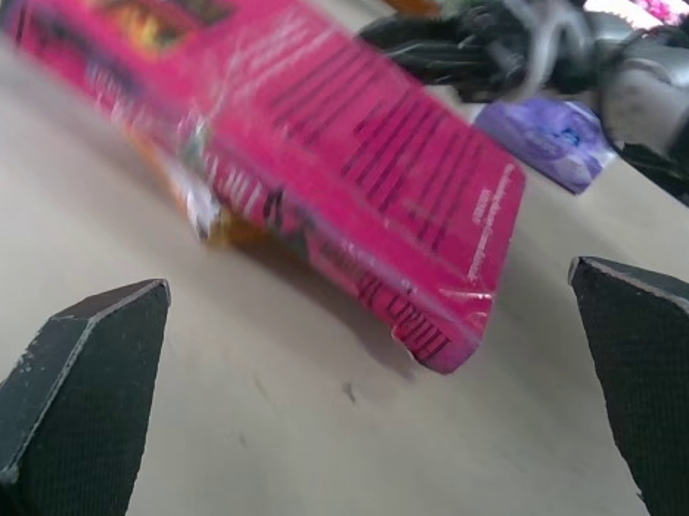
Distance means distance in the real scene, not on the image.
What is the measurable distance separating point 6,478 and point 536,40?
361 mm

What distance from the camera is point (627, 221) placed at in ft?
1.685

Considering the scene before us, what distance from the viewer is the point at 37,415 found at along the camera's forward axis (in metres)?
0.059

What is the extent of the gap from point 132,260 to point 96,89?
2.54 inches

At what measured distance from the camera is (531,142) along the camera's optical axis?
474mm

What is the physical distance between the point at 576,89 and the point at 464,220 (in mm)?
181

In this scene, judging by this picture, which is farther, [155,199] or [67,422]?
[155,199]

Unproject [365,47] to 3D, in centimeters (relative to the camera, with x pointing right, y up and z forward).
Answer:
(1.1, 11.3, 31.3)

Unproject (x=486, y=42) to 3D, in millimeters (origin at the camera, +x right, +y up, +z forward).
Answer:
(85, 131, 354)

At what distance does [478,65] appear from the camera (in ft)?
1.165

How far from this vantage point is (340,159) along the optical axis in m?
0.236

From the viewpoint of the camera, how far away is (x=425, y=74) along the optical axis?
0.351 m

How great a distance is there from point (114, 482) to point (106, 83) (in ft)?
0.554

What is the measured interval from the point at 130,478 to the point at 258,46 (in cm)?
21.2

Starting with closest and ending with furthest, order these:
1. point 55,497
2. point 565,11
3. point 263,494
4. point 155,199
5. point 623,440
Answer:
point 55,497, point 623,440, point 263,494, point 155,199, point 565,11

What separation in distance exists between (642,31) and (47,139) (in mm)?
355

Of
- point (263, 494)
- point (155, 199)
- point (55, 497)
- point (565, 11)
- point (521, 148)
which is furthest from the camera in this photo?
point (521, 148)

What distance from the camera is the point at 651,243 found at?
1.626 feet

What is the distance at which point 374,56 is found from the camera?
1.026 ft

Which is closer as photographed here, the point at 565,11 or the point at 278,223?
the point at 278,223

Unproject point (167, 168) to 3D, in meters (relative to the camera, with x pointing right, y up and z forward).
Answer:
(-0.067, 0.034, 0.219)

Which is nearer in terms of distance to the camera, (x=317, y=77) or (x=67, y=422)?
(x=67, y=422)

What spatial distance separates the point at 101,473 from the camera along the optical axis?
71 mm
